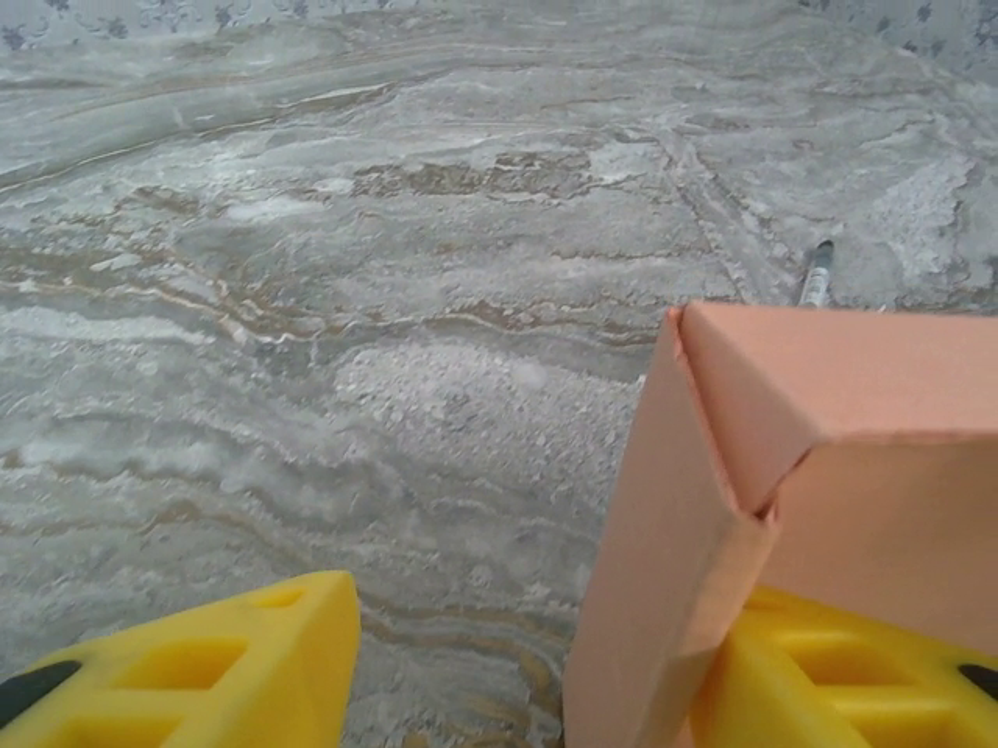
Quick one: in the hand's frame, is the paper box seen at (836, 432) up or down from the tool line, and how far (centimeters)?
About 4.2 cm up.
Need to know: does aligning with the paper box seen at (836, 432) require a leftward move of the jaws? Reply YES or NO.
NO
